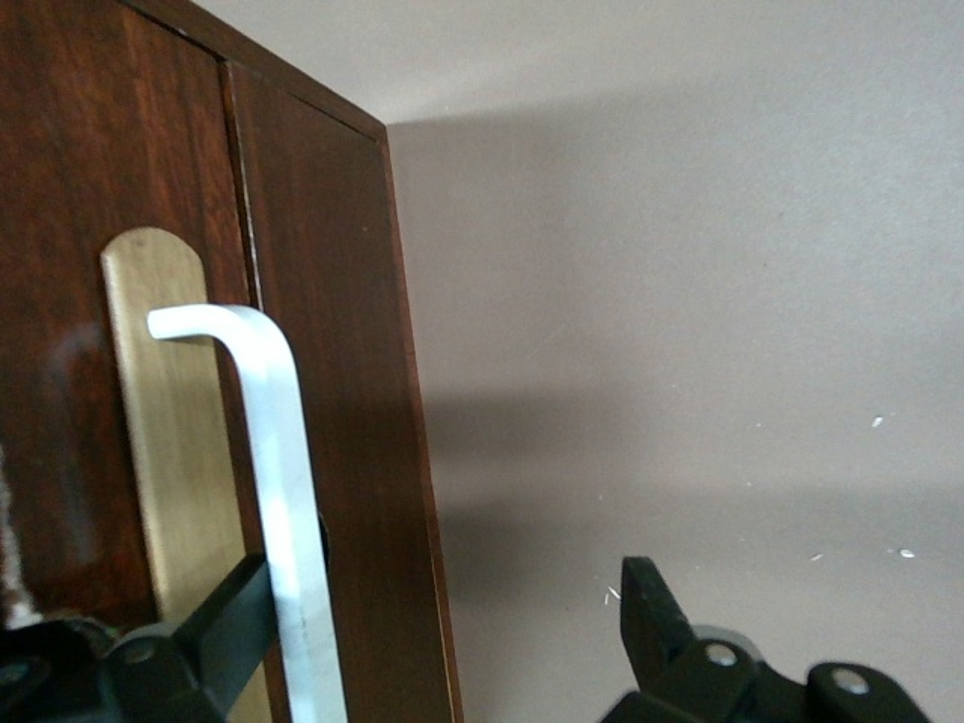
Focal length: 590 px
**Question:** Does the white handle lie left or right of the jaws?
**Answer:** Left

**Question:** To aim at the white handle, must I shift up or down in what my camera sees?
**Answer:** Up

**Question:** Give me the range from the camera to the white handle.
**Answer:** 13.5 cm

